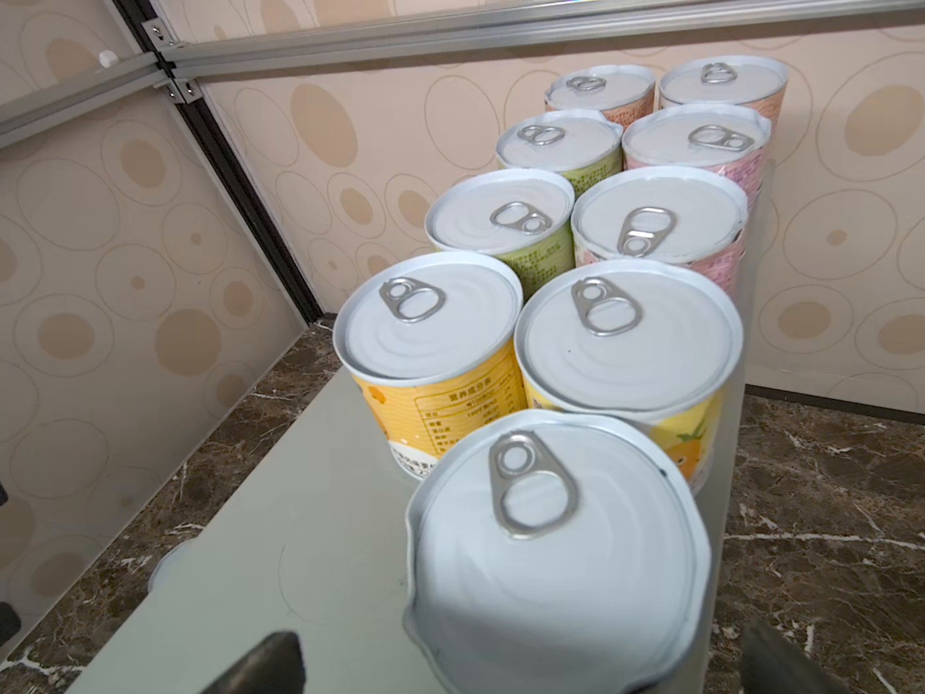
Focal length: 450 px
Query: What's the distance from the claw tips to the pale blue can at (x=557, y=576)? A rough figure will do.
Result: From the fingertips, the distance to the pale blue can at (x=557, y=576) comes to 2 cm.
